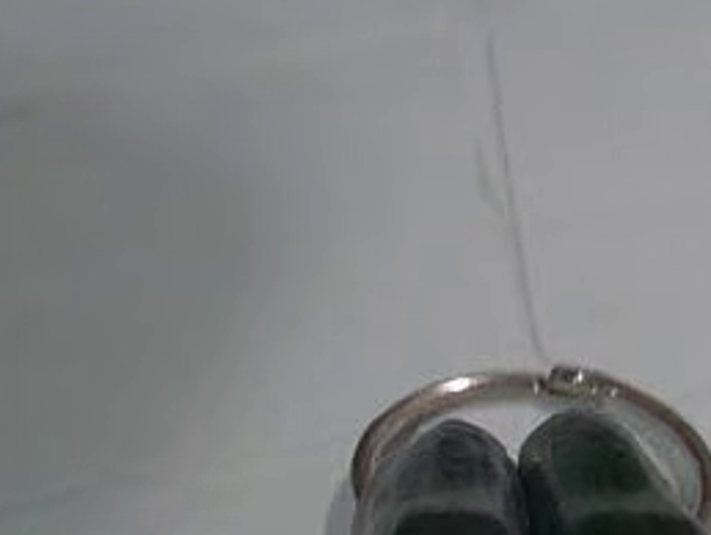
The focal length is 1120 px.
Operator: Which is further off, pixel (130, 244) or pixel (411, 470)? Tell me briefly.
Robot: Pixel (130, 244) is further away.
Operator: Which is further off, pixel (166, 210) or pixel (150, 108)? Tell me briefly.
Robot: Pixel (150, 108) is further away.
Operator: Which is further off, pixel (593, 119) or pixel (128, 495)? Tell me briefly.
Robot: Pixel (593, 119) is further away.
